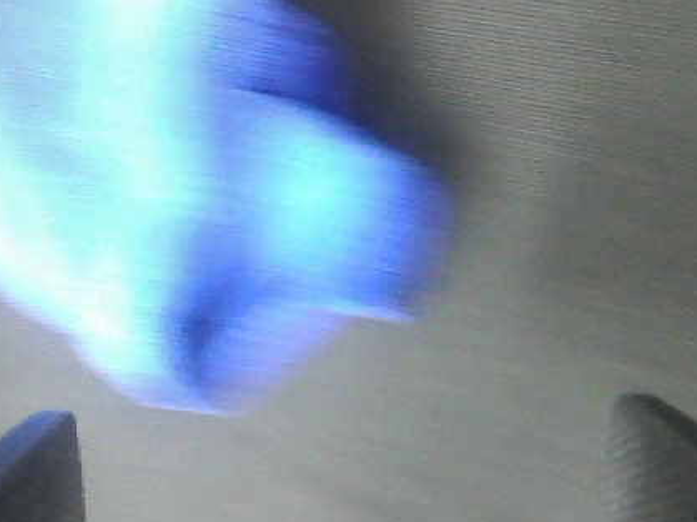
> the depth at pixel (356, 163)?
A) 21.7 centimeters B) 12.3 centimeters
A
> Estimate the true distance between pixel (70, 519) and pixel (686, 193).
A) 10.1 centimeters B) 6.3 centimeters C) 4.0 centimeters D) 16.2 centimeters
D
> Please give distance of pixel (652, 461) from pixel (406, 295).
A) 38.2 centimeters B) 8.6 centimeters C) 14.2 centimeters D) 23.3 centimeters
C
